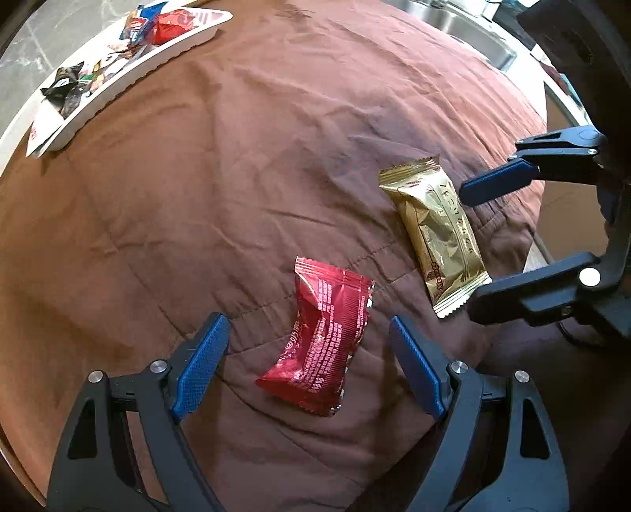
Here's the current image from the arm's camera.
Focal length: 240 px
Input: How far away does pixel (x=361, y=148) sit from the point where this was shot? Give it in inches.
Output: 6.3 in.
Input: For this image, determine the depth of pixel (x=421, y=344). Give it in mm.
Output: 91 mm.
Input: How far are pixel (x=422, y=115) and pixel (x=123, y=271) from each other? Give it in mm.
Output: 266 mm.
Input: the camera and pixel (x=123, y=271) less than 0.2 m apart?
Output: Yes.
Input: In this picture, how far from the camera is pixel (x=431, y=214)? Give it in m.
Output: 0.134 m.
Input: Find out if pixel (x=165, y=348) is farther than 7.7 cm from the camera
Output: Yes.
